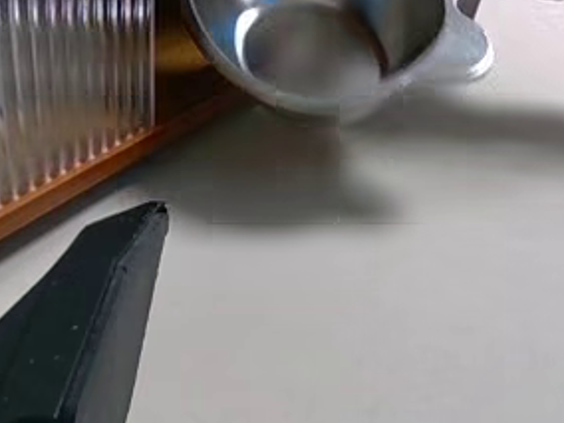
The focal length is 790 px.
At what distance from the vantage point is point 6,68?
0.259 m

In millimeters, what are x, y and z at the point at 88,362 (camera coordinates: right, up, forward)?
(-18, -14, 74)

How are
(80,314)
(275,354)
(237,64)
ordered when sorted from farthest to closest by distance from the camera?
(237,64), (275,354), (80,314)

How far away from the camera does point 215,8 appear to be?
0.352 m

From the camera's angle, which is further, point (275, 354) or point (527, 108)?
point (527, 108)

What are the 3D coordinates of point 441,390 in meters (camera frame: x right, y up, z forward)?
(0.052, -0.058, 0.250)

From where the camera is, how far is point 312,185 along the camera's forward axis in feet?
1.150

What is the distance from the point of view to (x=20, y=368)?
73 millimetres

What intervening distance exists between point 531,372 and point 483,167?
144mm

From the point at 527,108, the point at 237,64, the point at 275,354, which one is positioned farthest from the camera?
the point at 527,108

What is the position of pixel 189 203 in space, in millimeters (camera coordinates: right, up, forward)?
(-38, 3, 328)

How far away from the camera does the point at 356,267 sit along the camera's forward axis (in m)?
0.303

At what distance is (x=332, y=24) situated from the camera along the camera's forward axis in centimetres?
37.0

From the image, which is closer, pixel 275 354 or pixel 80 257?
pixel 80 257

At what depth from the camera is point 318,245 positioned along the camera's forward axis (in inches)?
12.29

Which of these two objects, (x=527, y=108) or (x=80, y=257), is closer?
(x=80, y=257)

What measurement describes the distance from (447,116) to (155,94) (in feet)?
0.536

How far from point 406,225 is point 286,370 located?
0.104 m

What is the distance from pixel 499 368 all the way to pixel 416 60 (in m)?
0.139

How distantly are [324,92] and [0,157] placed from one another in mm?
141

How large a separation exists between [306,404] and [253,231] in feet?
0.303

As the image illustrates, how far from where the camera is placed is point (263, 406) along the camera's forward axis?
238 mm

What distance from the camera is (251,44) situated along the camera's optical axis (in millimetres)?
358
